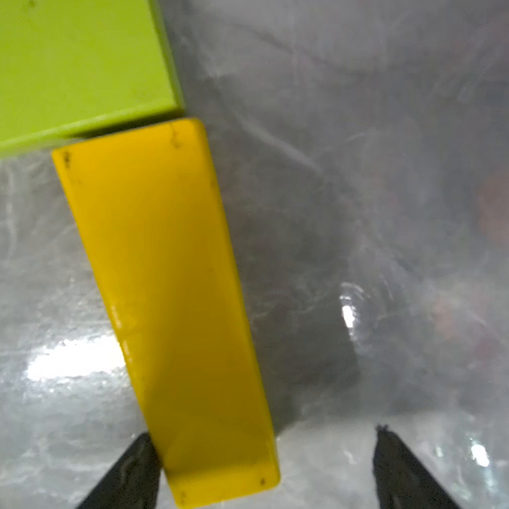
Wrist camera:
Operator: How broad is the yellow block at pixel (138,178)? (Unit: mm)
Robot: 29 millimeters
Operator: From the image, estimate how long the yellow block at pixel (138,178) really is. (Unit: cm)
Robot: 8.9 centimeters
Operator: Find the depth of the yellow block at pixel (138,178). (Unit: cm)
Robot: 6.9 centimeters
